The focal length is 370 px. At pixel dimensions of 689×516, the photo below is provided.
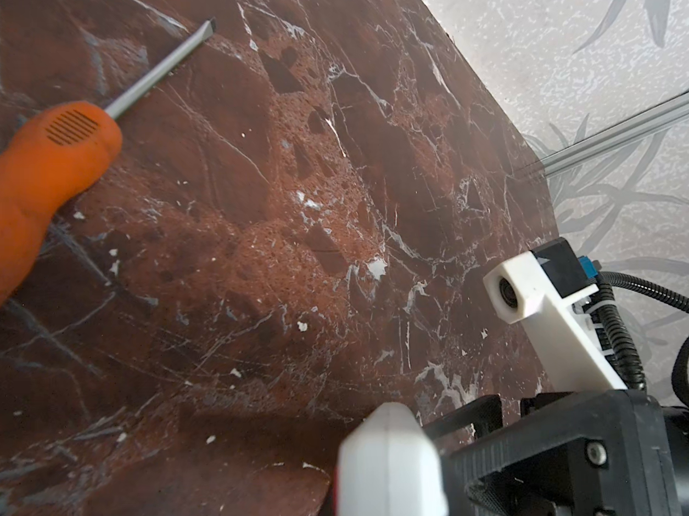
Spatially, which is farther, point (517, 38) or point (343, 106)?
point (517, 38)

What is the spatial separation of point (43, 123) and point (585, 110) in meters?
0.815

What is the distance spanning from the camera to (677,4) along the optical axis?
1.604 ft

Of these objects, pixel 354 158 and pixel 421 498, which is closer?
pixel 421 498

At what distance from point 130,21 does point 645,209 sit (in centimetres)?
82.7

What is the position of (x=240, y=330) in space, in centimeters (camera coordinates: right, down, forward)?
(-4.6, 3.1, 17.7)

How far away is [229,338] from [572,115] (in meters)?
0.777

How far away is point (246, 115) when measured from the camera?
8.48 inches

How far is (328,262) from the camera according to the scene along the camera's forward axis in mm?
226

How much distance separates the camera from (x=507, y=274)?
19.3 centimetres

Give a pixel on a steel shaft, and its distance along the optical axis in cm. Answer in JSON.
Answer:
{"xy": [161, 69], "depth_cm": 17.7}

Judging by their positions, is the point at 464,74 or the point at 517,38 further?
the point at 517,38

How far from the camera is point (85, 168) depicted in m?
0.137

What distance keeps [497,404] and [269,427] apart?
0.144 meters

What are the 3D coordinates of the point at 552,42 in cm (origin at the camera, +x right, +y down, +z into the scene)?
(33.4, -32.2, 55.4)

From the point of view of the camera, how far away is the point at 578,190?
2.454 ft

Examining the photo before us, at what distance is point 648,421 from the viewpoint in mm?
118

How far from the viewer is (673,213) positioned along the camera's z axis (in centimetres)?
61.2
